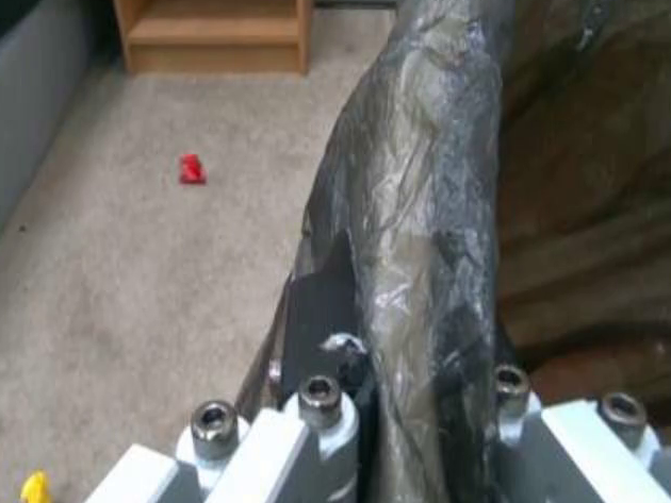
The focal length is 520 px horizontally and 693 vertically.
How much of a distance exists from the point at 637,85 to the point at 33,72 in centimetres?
91.5

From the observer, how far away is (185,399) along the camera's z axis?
0.597 meters

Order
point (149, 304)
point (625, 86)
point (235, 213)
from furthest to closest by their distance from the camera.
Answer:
1. point (235, 213)
2. point (149, 304)
3. point (625, 86)

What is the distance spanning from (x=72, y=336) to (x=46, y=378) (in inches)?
2.18

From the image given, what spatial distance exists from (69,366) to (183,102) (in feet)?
1.750

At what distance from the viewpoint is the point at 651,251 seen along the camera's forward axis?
9.19 inches

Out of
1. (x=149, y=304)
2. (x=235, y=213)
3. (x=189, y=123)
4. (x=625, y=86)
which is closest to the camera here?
(x=625, y=86)

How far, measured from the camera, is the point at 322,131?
975 millimetres

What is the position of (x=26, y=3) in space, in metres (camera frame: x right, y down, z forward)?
(-0.494, -0.298, 0.816)

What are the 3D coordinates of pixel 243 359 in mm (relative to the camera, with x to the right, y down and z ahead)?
(-113, 101, 638)

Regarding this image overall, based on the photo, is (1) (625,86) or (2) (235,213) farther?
(2) (235,213)

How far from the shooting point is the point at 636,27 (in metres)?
0.180

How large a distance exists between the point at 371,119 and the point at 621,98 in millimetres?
119

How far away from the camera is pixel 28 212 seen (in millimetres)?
806

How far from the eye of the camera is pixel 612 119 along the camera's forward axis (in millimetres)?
207

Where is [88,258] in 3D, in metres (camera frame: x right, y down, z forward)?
(-0.356, 0.008, 0.740)

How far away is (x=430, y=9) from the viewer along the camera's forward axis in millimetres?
133

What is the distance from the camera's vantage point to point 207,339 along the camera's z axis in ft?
2.145

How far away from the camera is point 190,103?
1.037 metres

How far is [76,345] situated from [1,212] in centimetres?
26.2

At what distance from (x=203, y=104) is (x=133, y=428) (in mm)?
593

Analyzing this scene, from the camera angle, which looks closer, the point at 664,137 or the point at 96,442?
the point at 664,137

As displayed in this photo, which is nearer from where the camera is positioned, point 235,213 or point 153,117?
point 235,213
